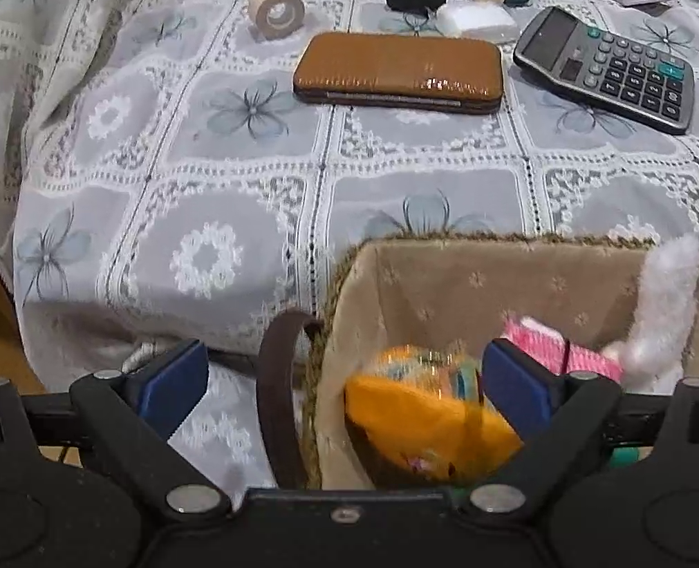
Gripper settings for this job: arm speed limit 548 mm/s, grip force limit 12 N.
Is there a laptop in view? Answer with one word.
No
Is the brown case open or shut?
Shut
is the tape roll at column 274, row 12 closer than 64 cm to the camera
yes
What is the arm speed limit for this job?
The arm speed limit is 548 mm/s.
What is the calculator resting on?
The patterned tablecloth
